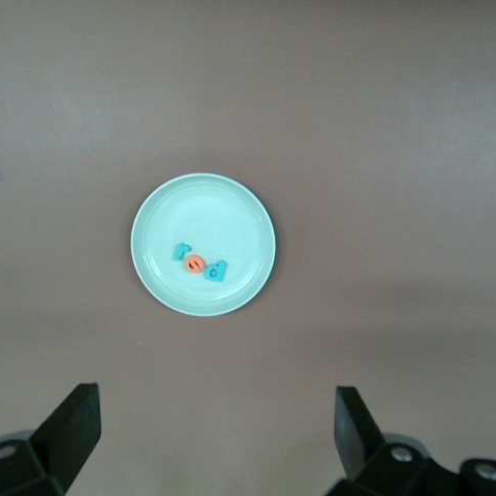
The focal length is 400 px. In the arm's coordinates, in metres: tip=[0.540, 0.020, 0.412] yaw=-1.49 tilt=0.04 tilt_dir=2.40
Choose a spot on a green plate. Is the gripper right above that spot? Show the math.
Green plate: at (163, 213)
Spot straight below the gripper: (244, 251)
Gap right in the image ~ -0.112 m
Gap up in the image ~ 0.054 m
Image right, in the arm's axes = (cos(yaw), sin(yaw)) = (cos(-1.49), sin(-1.49)) = (0.081, -0.997)
Image up, in the arm's axes = (-sin(yaw), cos(yaw)) = (0.997, 0.081)
Move = gap right * image right + gap up * image up = -0.112 * (0.081, -0.997) + 0.054 * (0.997, 0.081) = (0.045, 0.116) m
Target = tip + move = (0.540, 0.020) + (0.045, 0.116) = (0.585, 0.136) m
Distance to move = sqrt(0.045**2 + 0.116**2) = 0.124 m
Lined up (within 0.02 m)? 0.124 >= 0.02, so no
